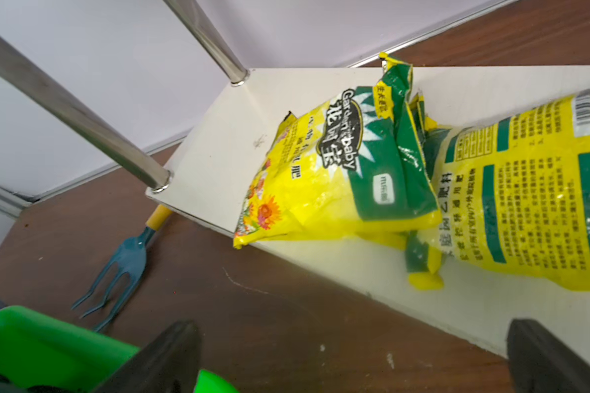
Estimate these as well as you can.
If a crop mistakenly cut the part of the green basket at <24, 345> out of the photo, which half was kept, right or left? Right.
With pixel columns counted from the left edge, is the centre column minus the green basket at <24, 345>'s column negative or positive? Positive.
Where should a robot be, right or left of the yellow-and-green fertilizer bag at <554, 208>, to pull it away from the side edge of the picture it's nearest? Left.
